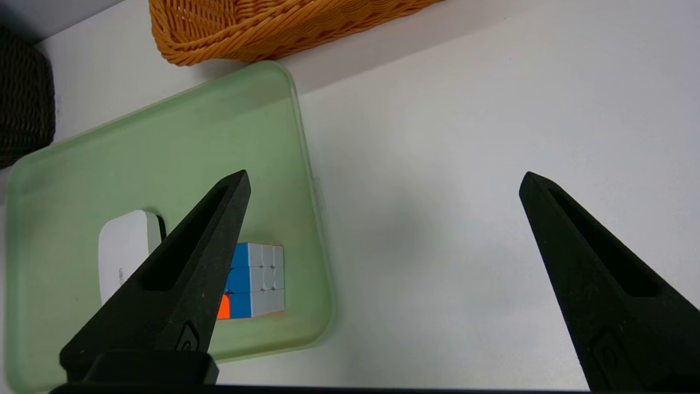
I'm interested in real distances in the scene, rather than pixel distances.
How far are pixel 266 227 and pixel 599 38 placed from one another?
1.041 ft

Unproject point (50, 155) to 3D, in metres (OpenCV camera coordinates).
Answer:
(-0.360, -0.053, 0.417)

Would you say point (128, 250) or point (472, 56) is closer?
point (472, 56)

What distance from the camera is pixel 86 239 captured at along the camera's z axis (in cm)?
38.5

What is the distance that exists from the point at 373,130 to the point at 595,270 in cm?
25.3

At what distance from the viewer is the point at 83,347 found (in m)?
0.06

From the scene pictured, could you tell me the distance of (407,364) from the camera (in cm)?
27.5

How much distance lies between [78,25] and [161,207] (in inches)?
11.43

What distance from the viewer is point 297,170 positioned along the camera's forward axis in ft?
1.07

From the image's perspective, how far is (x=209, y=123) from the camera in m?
0.36

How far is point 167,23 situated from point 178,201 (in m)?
0.17

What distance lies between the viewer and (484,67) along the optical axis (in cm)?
29.8

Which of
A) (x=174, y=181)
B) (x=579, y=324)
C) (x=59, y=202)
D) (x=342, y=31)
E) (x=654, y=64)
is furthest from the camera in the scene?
(x=59, y=202)

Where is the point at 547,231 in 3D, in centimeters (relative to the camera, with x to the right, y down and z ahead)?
(5.5, 0.9, 10.0)

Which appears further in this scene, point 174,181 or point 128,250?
point 174,181

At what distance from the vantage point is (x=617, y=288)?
72 mm

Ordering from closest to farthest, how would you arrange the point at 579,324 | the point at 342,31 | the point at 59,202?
the point at 579,324 < the point at 342,31 < the point at 59,202

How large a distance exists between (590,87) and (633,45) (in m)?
0.04

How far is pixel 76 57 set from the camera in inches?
17.38

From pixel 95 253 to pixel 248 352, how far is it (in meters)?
0.21

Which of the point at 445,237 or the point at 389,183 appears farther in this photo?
the point at 389,183

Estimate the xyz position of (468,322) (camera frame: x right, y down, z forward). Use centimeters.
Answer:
(8.7, 9.3, 26.8)

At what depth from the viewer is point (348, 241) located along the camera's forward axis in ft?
1.00
